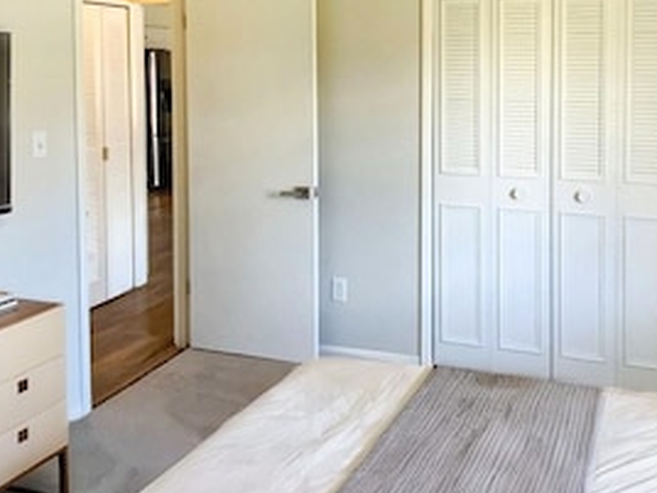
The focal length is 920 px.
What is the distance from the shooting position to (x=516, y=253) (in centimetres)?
468

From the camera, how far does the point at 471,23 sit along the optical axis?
4.63 m

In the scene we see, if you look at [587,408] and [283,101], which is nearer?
[587,408]

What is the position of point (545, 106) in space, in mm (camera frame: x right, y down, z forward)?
(1079, -693, 4534)

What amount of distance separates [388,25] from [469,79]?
0.52 meters

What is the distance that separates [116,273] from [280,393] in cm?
396

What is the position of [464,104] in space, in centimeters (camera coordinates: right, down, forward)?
(70, -73, 469)

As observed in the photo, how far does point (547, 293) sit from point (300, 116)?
1.59 meters

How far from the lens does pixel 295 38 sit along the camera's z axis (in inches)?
191

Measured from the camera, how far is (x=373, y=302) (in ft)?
16.5

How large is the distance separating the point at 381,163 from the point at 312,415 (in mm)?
2304

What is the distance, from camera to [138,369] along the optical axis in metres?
5.01

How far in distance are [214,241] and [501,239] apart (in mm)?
1596

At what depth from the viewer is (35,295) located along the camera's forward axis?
3996mm

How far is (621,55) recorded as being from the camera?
14.4ft

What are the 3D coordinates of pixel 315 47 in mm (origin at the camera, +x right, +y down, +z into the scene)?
(-67, -1045, 4855)

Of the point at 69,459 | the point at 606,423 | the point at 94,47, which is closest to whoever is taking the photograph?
the point at 606,423

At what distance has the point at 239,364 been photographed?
5.05 m

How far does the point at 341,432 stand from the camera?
2.68 meters

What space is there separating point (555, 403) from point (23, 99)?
2.45 m

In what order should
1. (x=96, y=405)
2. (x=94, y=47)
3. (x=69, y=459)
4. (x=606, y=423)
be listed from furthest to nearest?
(x=94, y=47) > (x=96, y=405) > (x=69, y=459) > (x=606, y=423)

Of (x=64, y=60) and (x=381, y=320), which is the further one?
(x=381, y=320)

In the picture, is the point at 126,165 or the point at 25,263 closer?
the point at 25,263
